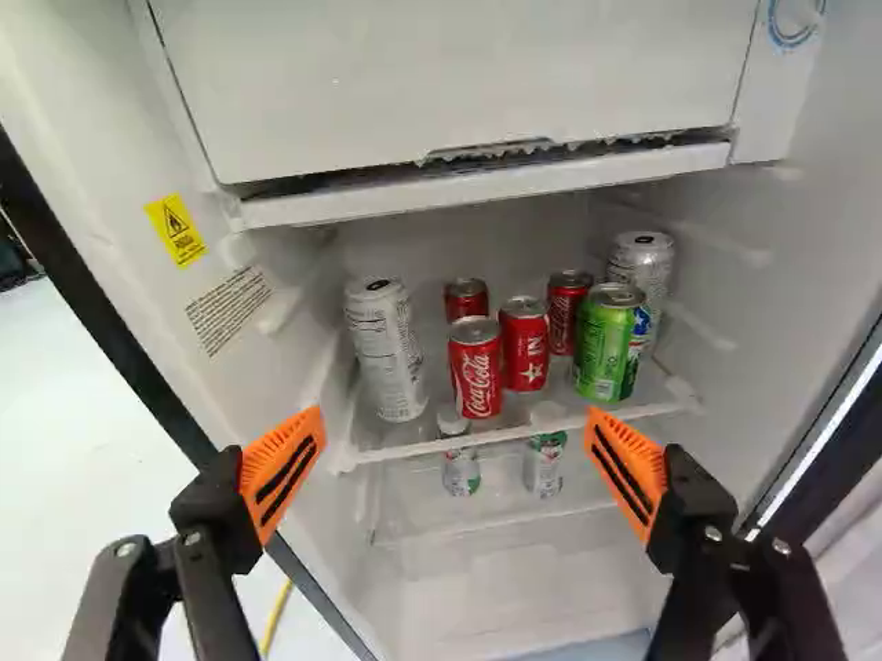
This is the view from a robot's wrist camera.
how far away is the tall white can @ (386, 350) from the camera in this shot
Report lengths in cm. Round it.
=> 32
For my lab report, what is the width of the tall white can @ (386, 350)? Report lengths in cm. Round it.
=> 6
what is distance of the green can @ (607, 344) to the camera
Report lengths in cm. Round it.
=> 32
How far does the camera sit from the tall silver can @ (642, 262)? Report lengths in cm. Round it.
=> 33
